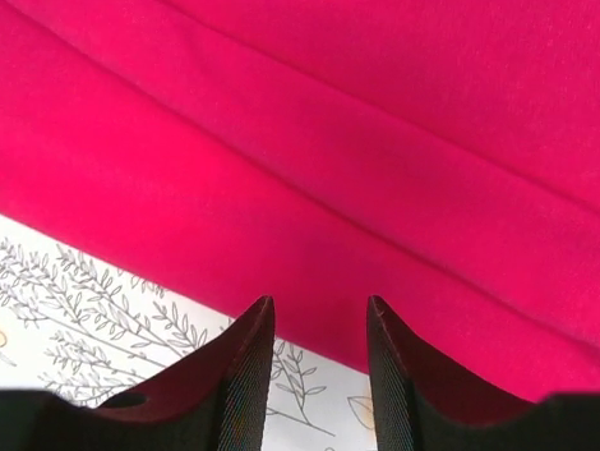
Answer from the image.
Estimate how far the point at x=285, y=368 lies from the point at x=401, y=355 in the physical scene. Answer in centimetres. 10.4 centimetres
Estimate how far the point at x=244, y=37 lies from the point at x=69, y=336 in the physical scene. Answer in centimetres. 13.9 centimetres
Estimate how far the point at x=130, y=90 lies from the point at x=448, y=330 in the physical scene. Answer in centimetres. 13.8 centimetres
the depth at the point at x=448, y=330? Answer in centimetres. 17.2 centimetres
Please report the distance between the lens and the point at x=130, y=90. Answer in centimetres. 17.7 centimetres
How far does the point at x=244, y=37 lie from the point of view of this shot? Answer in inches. 6.5 inches
